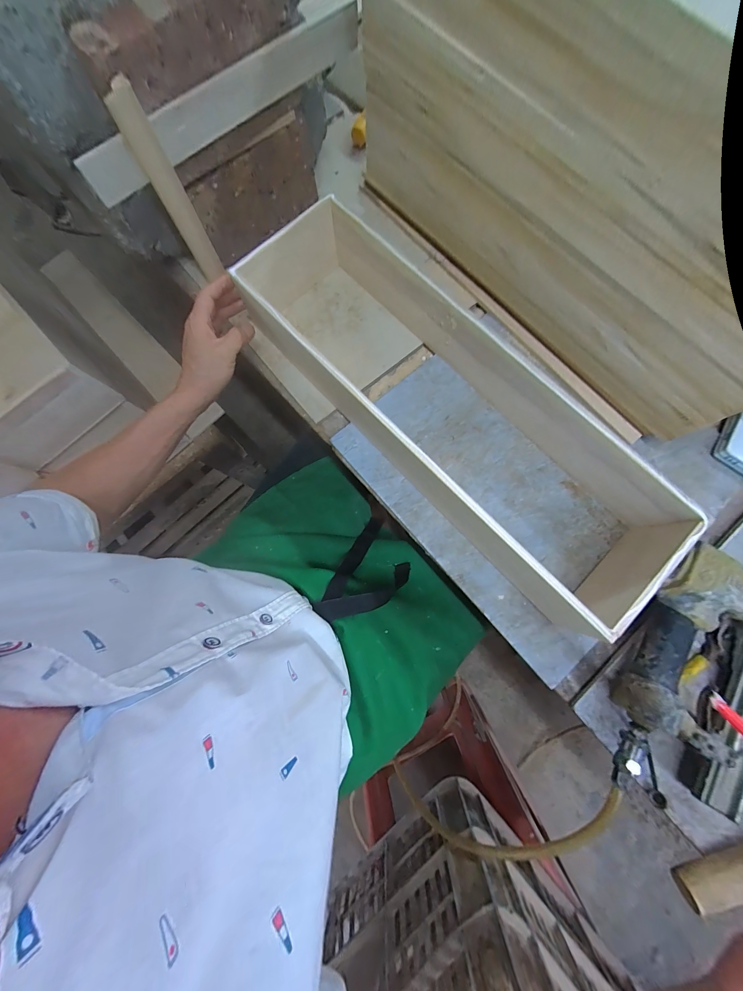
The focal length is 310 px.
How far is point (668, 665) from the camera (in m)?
0.298
